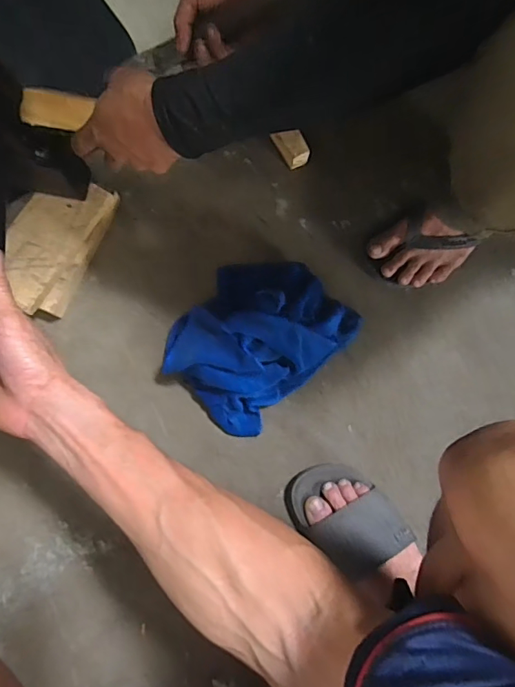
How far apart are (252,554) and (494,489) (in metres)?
0.164

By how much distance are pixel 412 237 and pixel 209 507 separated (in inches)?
17.58

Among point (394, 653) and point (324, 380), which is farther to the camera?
point (324, 380)

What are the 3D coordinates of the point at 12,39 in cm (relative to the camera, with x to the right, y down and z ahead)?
(-35.6, -44.2, 68.5)

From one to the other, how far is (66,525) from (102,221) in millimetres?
379

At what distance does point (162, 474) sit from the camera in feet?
1.122

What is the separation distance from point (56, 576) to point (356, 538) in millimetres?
356

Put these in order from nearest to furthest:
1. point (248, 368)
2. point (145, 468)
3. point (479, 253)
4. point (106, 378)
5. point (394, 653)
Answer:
point (394, 653), point (145, 468), point (248, 368), point (106, 378), point (479, 253)

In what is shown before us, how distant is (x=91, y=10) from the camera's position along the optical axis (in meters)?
0.680

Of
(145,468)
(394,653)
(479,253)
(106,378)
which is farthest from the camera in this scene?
(479,253)

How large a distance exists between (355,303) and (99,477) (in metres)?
0.405

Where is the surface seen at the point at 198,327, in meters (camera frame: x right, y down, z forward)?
(-0.069, -0.019, 0.554)

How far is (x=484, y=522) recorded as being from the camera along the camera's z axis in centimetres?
20.7

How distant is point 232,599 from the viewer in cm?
30.2

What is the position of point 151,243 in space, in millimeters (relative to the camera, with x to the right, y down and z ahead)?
(-142, -135, 633)

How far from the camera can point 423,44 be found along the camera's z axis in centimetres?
54.3

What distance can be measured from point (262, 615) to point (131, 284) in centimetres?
44.6

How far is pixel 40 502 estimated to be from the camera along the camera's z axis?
22.36 inches

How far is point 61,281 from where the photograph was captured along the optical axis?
1.944 ft

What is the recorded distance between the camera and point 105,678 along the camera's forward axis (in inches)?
21.17

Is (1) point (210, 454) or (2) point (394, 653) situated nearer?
(2) point (394, 653)

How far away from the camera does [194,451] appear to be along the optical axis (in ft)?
1.953

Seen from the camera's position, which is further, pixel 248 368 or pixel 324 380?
pixel 324 380
